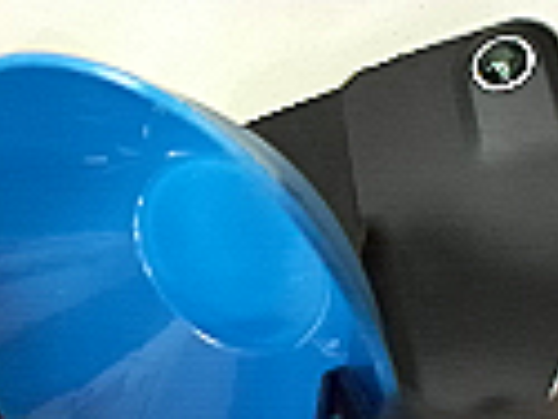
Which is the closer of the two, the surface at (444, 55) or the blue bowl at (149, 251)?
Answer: the blue bowl at (149, 251)
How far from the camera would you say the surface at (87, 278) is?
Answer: roughly 7.2 inches
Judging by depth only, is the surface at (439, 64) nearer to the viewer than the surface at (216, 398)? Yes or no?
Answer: no
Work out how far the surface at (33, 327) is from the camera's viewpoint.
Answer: roughly 6.8 inches
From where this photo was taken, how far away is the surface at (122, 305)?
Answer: roughly 7.4 inches
